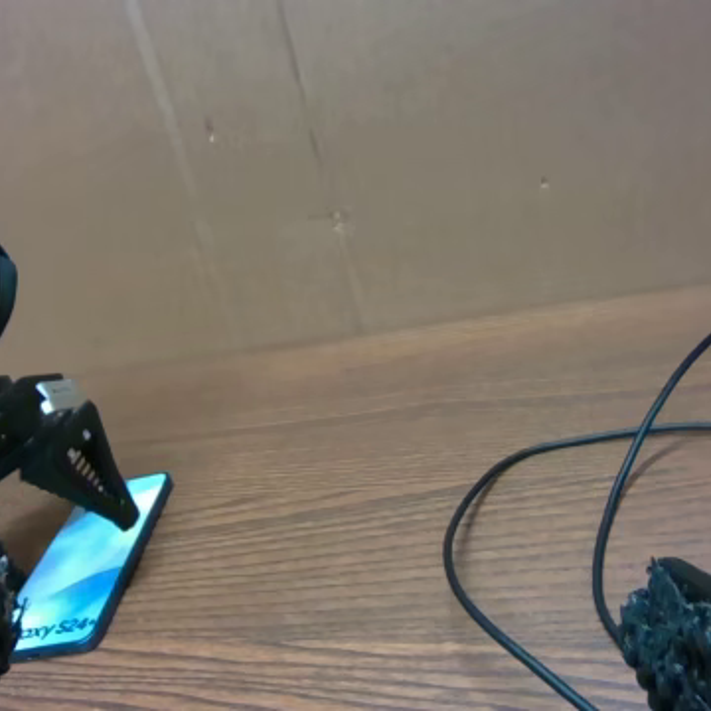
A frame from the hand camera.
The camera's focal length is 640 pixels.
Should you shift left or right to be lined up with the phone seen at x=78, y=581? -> Pretty sure it's left.
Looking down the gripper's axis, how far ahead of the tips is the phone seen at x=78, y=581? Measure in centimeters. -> Roughly 23cm ahead of the tips.
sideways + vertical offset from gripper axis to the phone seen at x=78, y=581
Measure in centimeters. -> Move 16cm left and 23cm down.
